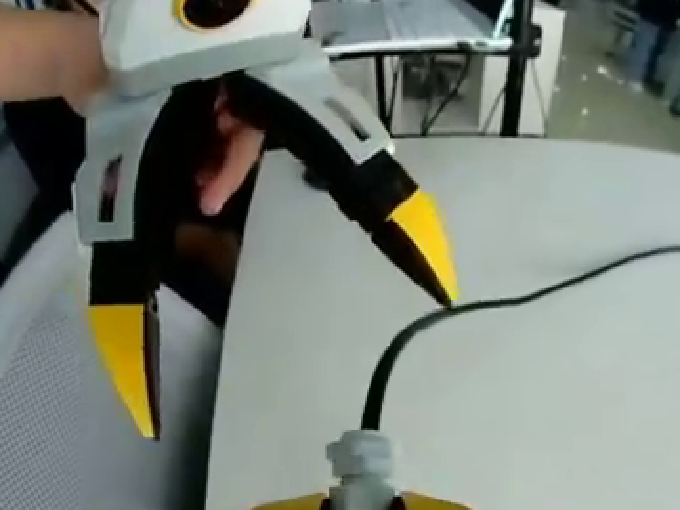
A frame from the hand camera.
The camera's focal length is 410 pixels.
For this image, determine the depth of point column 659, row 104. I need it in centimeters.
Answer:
The camera is 239.1 centimeters from point column 659, row 104.
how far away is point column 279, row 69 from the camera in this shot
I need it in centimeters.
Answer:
I'd estimate 15.6 centimeters.
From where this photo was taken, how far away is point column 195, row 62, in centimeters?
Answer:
12.8 centimeters.
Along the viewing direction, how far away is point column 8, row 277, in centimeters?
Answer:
The depth is 21.4 centimeters.
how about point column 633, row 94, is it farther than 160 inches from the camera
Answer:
no
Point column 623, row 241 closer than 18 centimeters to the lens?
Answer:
no
